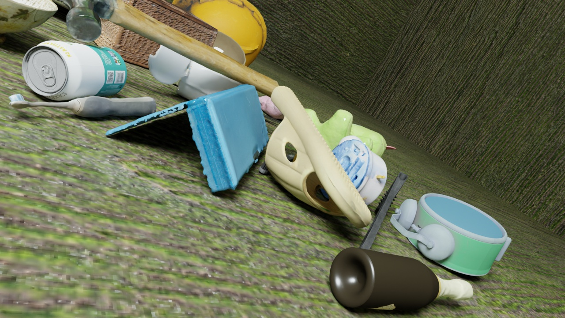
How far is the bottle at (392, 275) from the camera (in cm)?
36.7
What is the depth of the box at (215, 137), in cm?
47.6
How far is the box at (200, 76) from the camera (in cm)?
61.7
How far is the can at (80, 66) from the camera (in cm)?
41.1
